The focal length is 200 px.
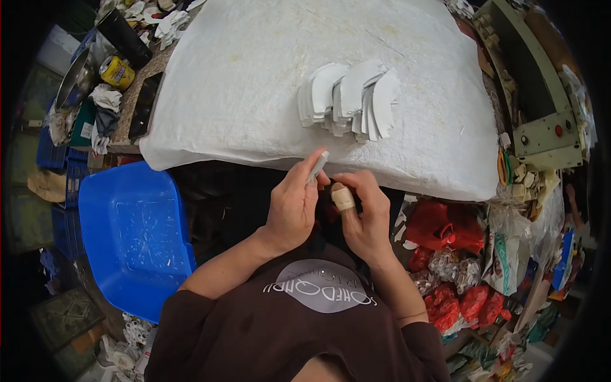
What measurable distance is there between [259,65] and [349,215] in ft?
1.08

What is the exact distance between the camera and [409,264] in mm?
1075

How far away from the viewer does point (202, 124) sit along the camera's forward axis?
1.018ft

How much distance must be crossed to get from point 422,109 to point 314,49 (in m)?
0.26

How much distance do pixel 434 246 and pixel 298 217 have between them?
0.94m

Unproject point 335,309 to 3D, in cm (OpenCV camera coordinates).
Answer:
(3.7, 14.2, 20.6)

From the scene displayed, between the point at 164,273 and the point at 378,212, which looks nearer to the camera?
the point at 378,212

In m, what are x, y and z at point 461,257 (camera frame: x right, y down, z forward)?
(0.976, 0.406, 0.880)

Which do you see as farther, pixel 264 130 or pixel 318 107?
pixel 264 130

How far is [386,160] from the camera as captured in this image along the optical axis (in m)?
0.33

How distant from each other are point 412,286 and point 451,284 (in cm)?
99.5

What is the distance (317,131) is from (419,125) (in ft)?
0.72

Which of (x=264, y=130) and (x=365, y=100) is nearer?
(x=365, y=100)

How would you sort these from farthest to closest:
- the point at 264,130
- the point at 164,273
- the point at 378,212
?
the point at 164,273 → the point at 264,130 → the point at 378,212

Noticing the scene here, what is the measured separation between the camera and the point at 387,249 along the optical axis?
0.722 ft

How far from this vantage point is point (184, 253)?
1.296 ft

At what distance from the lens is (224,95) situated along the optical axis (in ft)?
1.04

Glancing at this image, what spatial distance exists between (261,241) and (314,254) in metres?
0.14

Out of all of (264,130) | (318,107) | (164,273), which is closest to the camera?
(318,107)

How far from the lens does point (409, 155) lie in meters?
0.33

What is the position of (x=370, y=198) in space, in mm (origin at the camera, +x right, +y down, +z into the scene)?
(69, 5, 200)

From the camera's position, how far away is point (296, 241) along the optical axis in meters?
0.23

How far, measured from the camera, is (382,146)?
0.33 metres
